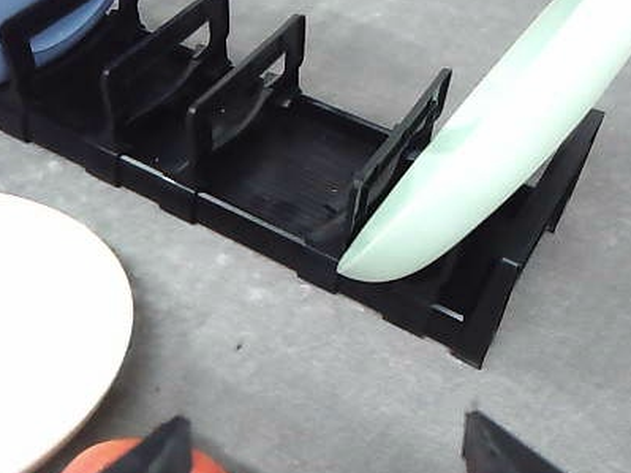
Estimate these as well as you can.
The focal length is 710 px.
| the point at (76, 223) z-depth | 14.4 inches. |
| range to the point at (176, 410) | 12.9 inches. |
| the point at (60, 431) vs the point at (570, 234) farther | The point at (570, 234). |
| range the point at (176, 410) to the point at (334, 332) | 3.4 inches. |
| 3D distance between the point at (76, 223) and the point at (570, 234) | 10.6 inches. |
| z offset the point at (242, 179) from the point at (557, 65) | 7.6 inches. |
